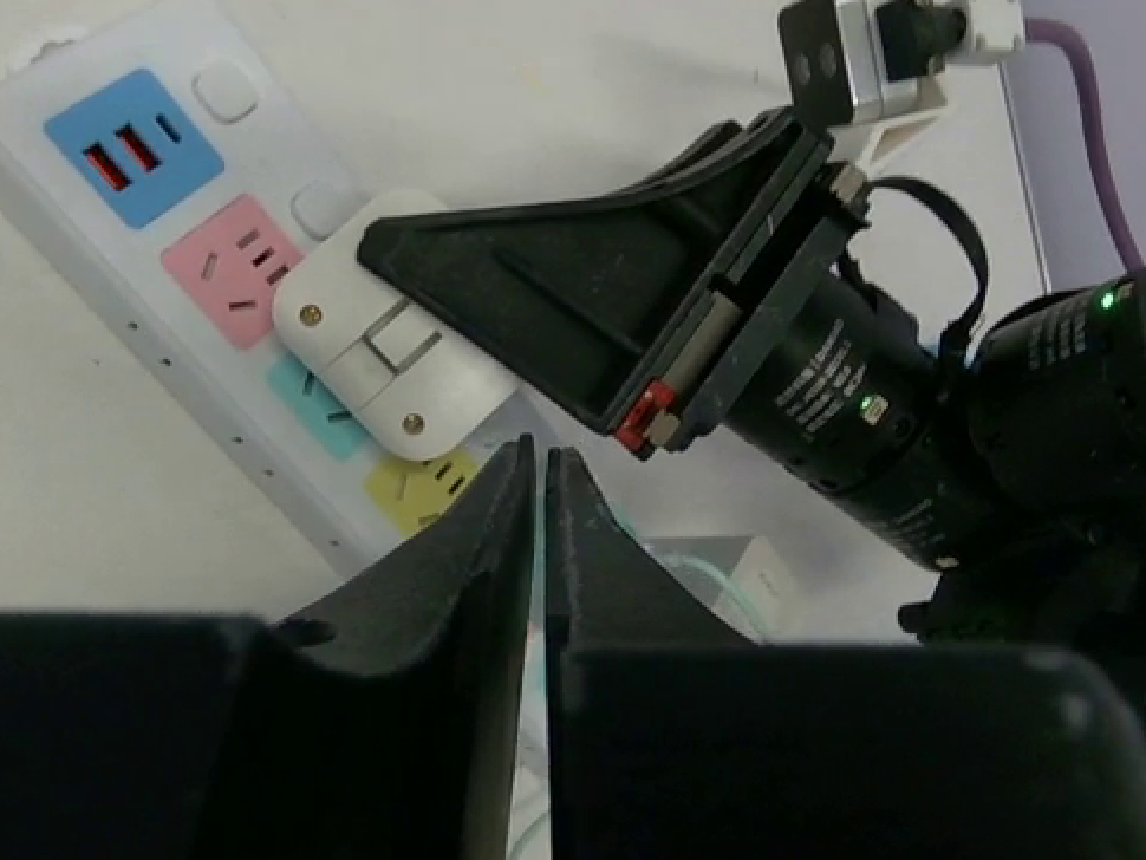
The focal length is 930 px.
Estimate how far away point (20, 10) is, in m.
0.259
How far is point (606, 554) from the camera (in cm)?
9.7
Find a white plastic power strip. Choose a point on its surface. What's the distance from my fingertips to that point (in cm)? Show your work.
Where the fingertips would meet: at (538, 465), depth ≈ 14.9 cm
White plastic power strip: at (150, 154), depth ≈ 24.6 cm
Ahead = object depth - fingertip depth = 24.6 - 14.9 = 9.7 cm
Right of the fingertips ≈ -10.8 cm
Down from the fingertips ≈ -7.1 cm
Distance = sqrt(ahead^2 + right^2 + down^2) = sqrt(9.7^2 + (-10.8)^2 + (-7.1)^2) = 16.2 cm
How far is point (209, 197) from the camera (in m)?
0.254
